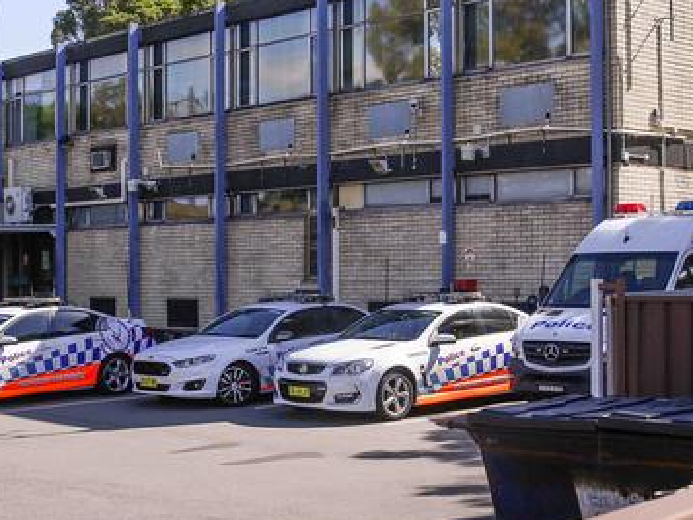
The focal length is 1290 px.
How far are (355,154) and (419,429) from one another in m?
11.9

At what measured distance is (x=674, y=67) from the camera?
906 inches

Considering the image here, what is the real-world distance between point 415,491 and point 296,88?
18.1 meters

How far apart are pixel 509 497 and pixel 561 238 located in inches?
651

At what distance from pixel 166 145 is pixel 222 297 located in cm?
432

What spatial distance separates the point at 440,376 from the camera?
1671 cm

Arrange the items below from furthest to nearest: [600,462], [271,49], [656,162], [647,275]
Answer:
[271,49] → [656,162] → [647,275] → [600,462]

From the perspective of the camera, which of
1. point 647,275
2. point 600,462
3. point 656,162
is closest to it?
point 600,462

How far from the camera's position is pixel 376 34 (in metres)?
26.4

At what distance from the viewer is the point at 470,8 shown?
24629 mm

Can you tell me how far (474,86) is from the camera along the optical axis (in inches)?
962

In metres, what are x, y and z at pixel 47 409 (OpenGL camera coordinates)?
(-4.15, -2.08, -18.03)

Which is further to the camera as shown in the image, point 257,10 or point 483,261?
point 257,10

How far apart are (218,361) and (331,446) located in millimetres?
4274

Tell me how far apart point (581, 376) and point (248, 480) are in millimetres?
4587

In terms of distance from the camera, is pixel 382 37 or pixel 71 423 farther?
pixel 382 37

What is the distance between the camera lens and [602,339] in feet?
28.5

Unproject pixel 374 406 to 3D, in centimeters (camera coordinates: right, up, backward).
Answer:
(35, -180, -1589)

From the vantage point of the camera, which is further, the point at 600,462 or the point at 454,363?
the point at 454,363

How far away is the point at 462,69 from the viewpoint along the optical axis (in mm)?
24745

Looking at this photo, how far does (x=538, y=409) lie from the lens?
21.7ft

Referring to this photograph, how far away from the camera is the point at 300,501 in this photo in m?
10.5

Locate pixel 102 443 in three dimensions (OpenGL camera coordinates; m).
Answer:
(-2.73, -2.05, -14.50)
